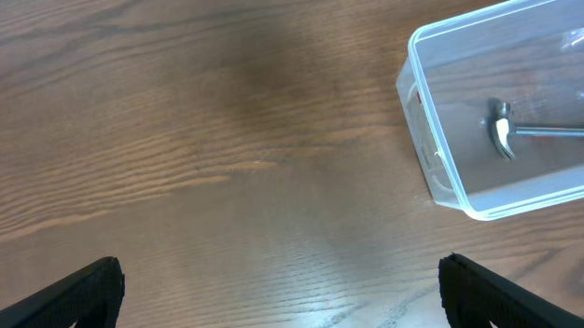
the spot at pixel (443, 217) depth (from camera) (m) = 0.35
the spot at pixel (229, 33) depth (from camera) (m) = 0.40
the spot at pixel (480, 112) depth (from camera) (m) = 0.36
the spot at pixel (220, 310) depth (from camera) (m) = 0.36
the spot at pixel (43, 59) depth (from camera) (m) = 0.42
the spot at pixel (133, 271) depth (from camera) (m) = 0.37
